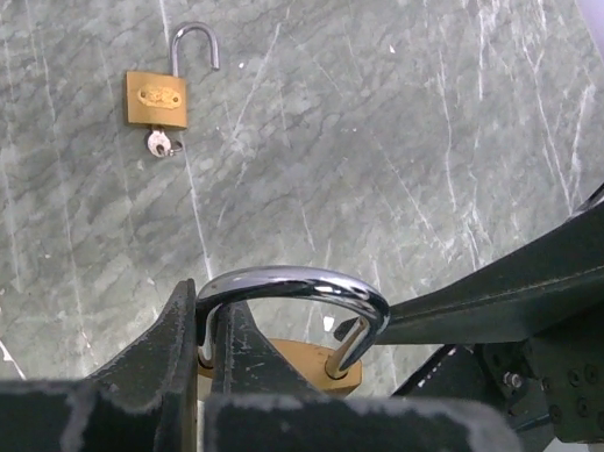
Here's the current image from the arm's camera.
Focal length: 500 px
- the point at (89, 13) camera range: 28.3 cm.
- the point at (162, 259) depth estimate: 28.8 cm.
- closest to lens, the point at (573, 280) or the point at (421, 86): The point at (573, 280).
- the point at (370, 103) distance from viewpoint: 38.7 cm.
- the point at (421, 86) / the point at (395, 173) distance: 8.0 cm.
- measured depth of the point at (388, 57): 40.2 cm.
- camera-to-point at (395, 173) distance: 39.1 cm.
